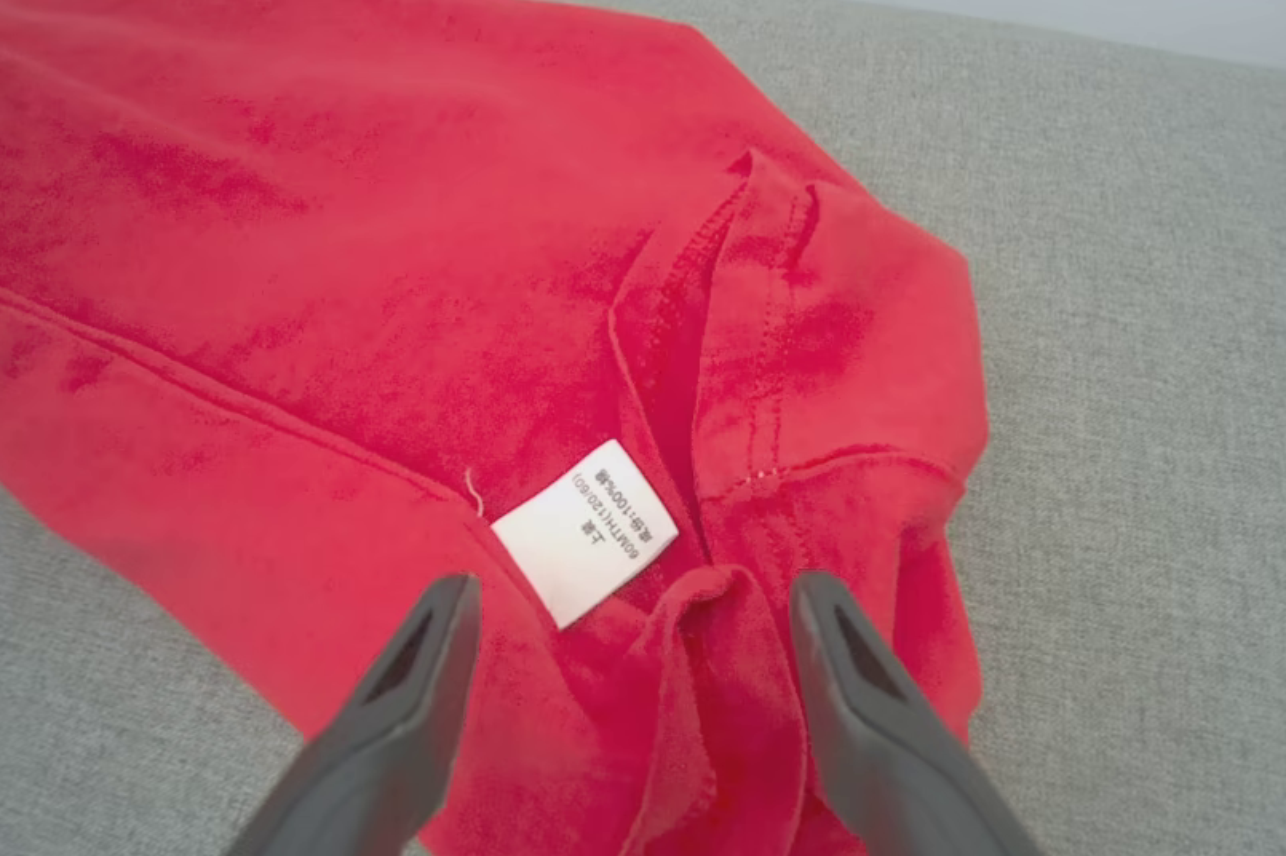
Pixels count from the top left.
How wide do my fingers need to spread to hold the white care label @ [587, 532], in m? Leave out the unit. 0.030
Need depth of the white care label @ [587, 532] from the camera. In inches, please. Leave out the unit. 6.2
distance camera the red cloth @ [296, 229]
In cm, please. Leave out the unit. 19.2
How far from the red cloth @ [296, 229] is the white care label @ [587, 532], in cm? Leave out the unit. 11.1
